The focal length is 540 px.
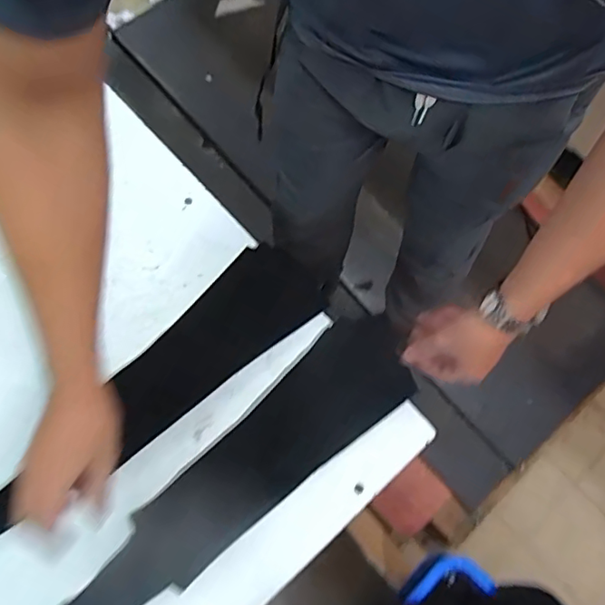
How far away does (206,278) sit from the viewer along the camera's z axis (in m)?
0.692

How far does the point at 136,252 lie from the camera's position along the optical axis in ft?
2.273

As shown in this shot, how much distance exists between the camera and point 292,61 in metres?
0.663

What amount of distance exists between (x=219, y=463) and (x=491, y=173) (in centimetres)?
46.1

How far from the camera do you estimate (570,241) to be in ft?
1.475

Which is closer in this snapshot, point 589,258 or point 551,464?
point 589,258

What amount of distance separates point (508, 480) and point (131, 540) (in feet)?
3.184

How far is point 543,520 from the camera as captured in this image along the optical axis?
132.7cm

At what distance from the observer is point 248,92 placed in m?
1.620

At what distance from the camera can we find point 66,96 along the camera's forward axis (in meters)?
0.347

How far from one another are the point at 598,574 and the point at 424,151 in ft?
4.005

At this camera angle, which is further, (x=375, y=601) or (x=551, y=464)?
(x=551, y=464)

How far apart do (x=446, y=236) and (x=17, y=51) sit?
2.026ft

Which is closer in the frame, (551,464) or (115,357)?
(115,357)

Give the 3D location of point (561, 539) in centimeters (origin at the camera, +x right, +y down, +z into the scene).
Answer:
(63.1, 58.1, 132.3)

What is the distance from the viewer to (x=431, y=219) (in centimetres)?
82.0

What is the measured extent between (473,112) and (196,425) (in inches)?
18.37

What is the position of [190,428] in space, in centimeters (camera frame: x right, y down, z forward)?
(-13.3, 14.9, 62.9)

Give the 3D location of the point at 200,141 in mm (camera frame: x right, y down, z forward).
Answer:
(-282, -437, 1487)

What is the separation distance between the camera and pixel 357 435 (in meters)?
0.634

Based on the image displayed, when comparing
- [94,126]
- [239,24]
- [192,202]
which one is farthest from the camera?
[239,24]

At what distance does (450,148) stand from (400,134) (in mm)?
60

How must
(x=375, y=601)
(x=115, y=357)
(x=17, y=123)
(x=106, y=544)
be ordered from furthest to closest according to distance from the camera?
(x=375, y=601) → (x=115, y=357) → (x=106, y=544) → (x=17, y=123)
